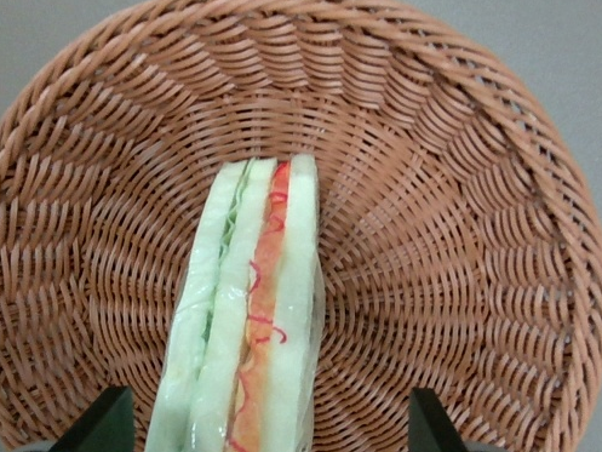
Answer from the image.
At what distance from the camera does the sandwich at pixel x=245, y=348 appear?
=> About 165 mm.
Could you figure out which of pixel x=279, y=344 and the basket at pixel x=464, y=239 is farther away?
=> The basket at pixel x=464, y=239, by depth.
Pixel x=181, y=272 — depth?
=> Around 250 mm.
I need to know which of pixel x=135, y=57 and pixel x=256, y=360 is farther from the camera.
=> Pixel x=135, y=57 sits farther back.
